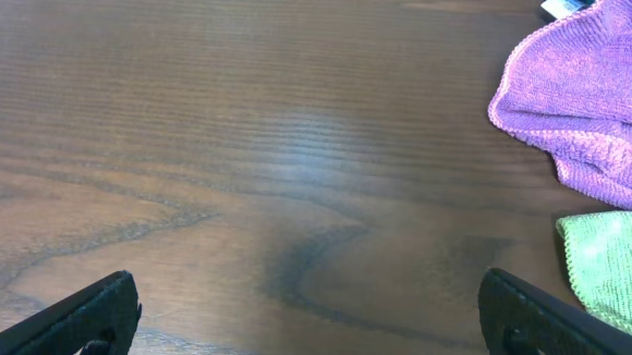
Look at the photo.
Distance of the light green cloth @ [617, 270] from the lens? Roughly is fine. 18cm
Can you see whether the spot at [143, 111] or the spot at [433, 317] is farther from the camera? the spot at [143, 111]
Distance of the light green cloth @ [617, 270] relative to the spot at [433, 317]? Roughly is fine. 9cm
